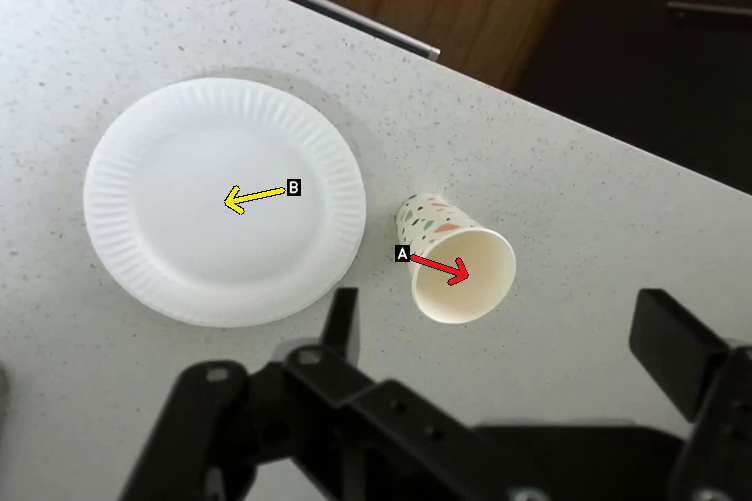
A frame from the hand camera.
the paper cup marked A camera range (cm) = 42.6
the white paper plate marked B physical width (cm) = 21.7
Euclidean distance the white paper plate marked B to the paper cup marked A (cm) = 20.7
